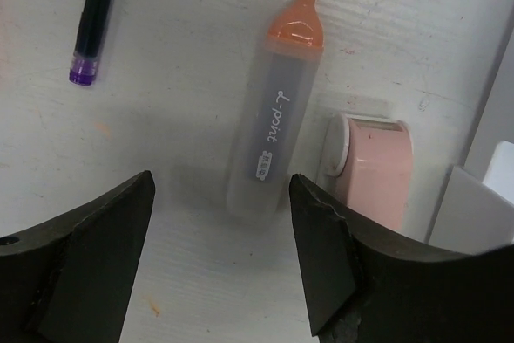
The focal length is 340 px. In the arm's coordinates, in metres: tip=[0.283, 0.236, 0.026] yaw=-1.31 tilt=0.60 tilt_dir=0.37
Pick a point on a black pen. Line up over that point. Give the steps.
Black pen: pixel (100, 4)
Spot straight below the gripper: (223, 173)
Error right in the image ≈ -0.048 m
Error up in the image ≈ 0.073 m
Image right, in the arm's axes = (cos(yaw), sin(yaw)) = (cos(-1.31), sin(-1.31)) = (0.258, -0.966)
Image up, in the arm's axes = (-sin(yaw), cos(yaw)) = (0.966, 0.258)
Move = error right * image right + error up * image up = -0.048 * (0.258, -0.966) + 0.073 * (0.966, 0.258) = (0.058, 0.065) m
Target = tip + move = (0.283, 0.236) + (0.058, 0.065) = (0.341, 0.301) m
Length of the move = sqrt(0.058^2 + 0.065^2) = 0.087 m
Lined up before moving (within 0.02 m)? 0.087 >= 0.02, so no
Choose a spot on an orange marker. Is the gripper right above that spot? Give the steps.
Orange marker: pixel (294, 45)
Spot straight below the gripper: (223, 173)
Error right in the image ≈ 0.028 m
Error up in the image ≈ 0.059 m
Image right, in the arm's axes = (cos(yaw), sin(yaw)) = (cos(-1.31), sin(-1.31)) = (0.258, -0.966)
Image up, in the arm's axes = (-sin(yaw), cos(yaw)) = (0.966, 0.258)
Move = error right * image right + error up * image up = 0.028 * (0.258, -0.966) + 0.059 * (0.966, 0.258) = (0.064, -0.012) m
Target = tip + move = (0.283, 0.236) + (0.064, -0.012) = (0.347, 0.224) m
Length of the move = sqrt(0.064^2 + (-0.012)^2) = 0.065 m
Lined up (within 0.02 m)? 0.065 >= 0.02, so no
